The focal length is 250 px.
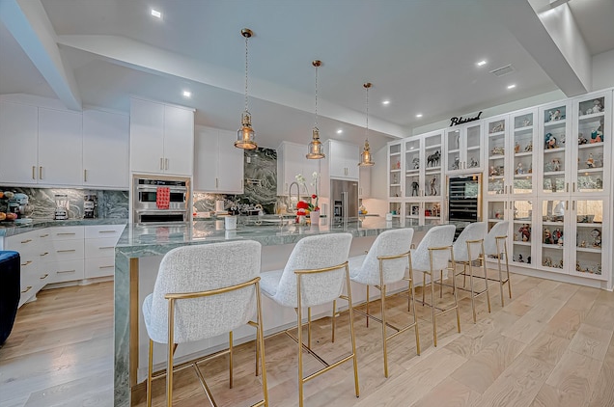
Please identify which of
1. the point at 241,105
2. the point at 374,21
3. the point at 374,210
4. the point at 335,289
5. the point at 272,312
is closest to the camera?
the point at 335,289

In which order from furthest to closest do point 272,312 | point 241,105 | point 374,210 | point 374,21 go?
point 374,210
point 241,105
point 374,21
point 272,312

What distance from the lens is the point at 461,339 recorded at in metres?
2.11

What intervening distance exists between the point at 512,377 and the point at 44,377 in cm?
307

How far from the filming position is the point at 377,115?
193 inches

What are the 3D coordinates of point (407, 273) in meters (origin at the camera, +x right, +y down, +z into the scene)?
(1.18, 0.82, 2.94)

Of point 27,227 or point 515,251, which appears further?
point 515,251

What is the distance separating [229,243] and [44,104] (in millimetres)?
4173

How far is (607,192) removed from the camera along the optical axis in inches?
128

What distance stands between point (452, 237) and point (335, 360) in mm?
1432

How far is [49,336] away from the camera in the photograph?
2146 millimetres

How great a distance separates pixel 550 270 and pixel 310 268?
171 inches

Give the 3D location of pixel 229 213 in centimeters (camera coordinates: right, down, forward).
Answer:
(-148, 19, 479)

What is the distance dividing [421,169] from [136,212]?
5.20 m

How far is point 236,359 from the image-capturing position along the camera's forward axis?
1813mm

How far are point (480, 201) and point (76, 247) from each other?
20.5 feet

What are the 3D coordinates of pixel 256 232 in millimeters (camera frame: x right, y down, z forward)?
(-334, 194, 1656)

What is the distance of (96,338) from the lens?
7.03 feet

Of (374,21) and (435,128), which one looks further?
(435,128)

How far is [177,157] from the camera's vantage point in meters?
3.74

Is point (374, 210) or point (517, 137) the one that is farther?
point (374, 210)

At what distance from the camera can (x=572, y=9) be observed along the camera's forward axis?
2639 mm

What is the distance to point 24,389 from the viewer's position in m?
1.55
